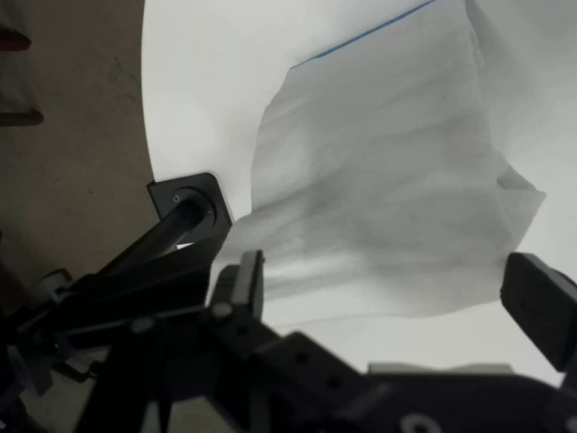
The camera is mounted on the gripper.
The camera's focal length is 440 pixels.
**what depth is the cloth @ (382, 174) at
Report lengths in centimeters. Answer in JSON.**
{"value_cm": 19.8}

**Next: depth of the spot at (404, 37) minus depth of the spot at (573, 316). Report lengths in centimeters. Answer in JSON.**
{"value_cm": 17.0}

**From the camera's viewpoint, is the spot at (101, 21) closer in than the spot at (523, 350)? Answer in JSON.**
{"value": false}

**how far is the spot at (478, 143) from the spot at (324, 21) in real life
Report lengths in centimeters. Answer in JSON.**
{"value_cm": 24.1}

**How far does the camera sit from the spot at (478, 143)? Report lengths in centimeters. Answer in JSON.**
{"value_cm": 18.6}

**Along the viewing direction, how far away is the spot at (204, 237)? Report lengths in centimeters. Answer in JSON.**
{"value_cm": 50.1}

